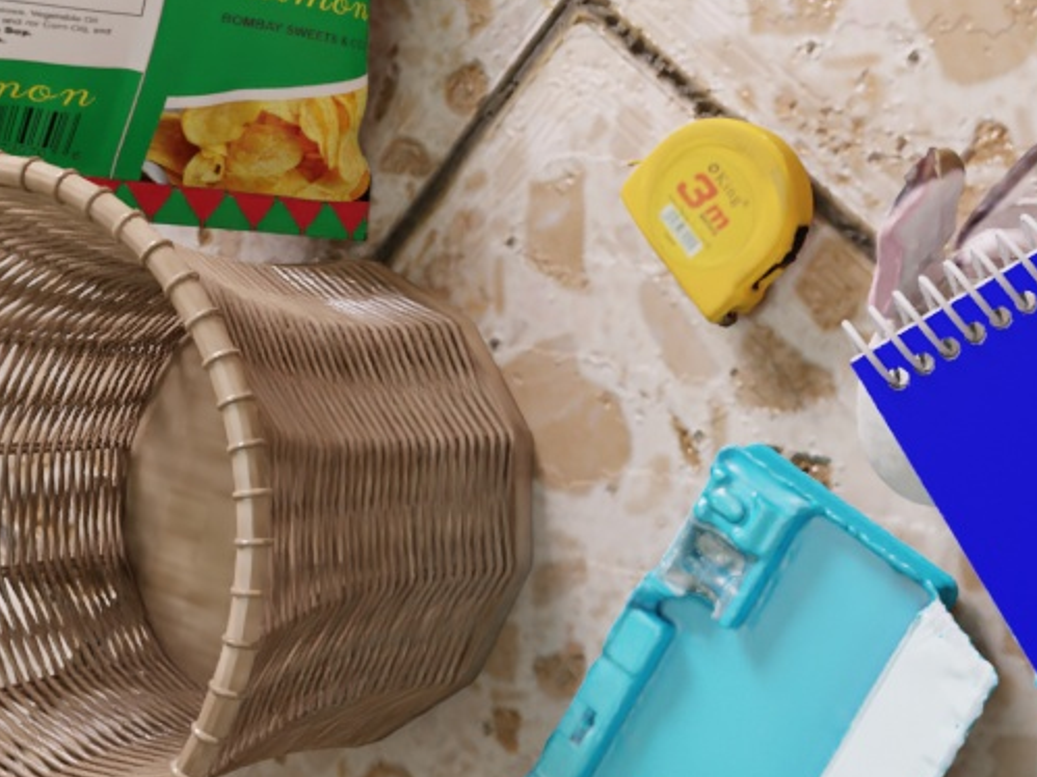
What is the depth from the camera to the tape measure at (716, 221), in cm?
66.9
